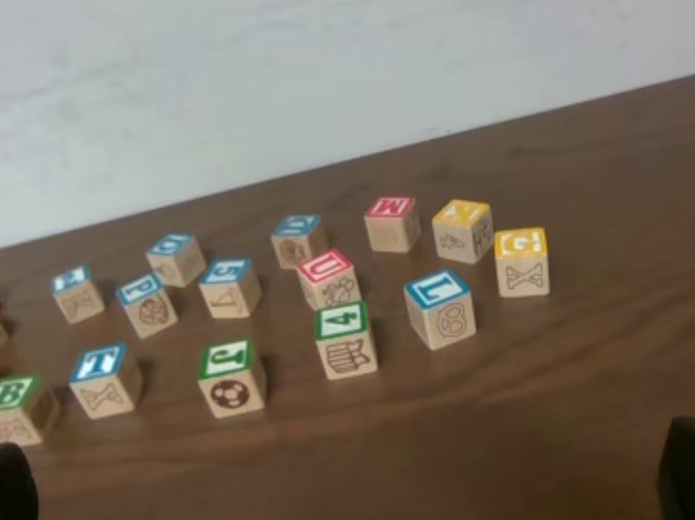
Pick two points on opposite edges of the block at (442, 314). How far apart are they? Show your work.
Physical size ≈ 4.0 cm
Edge pixels: (428, 275), (452, 341)
Apparent size = √((452 - 428)² + (341 - 275)²) = 70 px
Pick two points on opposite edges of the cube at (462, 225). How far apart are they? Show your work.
Physical size ≈ 4.2 cm
Edge pixels: (462, 200), (462, 261)
Apparent size = 261 - 200 = 61 px
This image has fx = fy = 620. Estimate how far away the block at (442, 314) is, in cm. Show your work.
Distance = focal length × physical size / apparent size = 620 × 4.0 / 70 = 35.4 cm
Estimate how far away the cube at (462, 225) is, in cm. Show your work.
Distance = focal length × physical size / apparent size = 620 × 4.2 / 61 = 42.7 cm
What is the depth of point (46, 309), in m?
0.51
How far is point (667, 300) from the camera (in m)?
0.34
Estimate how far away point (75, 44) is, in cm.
53.8
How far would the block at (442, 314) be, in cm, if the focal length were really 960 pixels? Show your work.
Distance = focal length × physical size / apparent size = 960 × 4.0 / 70 = 54.9 cm
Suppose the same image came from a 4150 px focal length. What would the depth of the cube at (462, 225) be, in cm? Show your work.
Distance = focal length × physical size / apparent size = 4150 × 4.2 / 61 = 285.7 cm
